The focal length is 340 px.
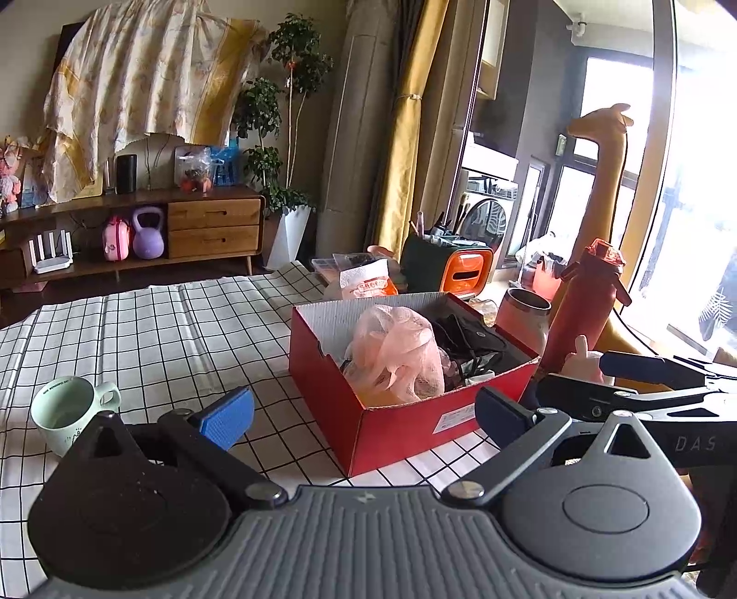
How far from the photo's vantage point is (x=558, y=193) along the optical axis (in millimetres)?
2665

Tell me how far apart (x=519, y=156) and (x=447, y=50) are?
3.557 ft

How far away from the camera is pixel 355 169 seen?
1820 millimetres

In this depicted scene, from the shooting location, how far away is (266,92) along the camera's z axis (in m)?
1.482

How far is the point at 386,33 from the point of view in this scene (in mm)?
1454

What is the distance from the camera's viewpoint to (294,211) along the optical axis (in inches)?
71.94

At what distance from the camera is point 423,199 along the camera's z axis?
73.17 inches

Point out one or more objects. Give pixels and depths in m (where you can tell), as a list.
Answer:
- mint mug (69, 413)
- pink mesh bath puff (396, 355)
- red cardboard box (406, 433): 0.340 m
- cloth (161, 331): 0.511 m

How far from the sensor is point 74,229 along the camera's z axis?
4.482ft

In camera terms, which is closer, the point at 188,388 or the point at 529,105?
the point at 188,388

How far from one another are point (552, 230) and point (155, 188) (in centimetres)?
315.5

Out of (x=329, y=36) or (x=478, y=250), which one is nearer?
(x=478, y=250)

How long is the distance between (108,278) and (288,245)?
3.548ft

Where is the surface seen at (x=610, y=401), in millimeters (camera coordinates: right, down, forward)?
(109, 42, 121)

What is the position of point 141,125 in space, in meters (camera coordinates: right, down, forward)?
(-1.142, -0.927, 1.301)

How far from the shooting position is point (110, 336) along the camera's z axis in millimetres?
464

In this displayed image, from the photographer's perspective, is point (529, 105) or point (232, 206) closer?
point (232, 206)

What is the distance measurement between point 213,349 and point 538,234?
3030 millimetres
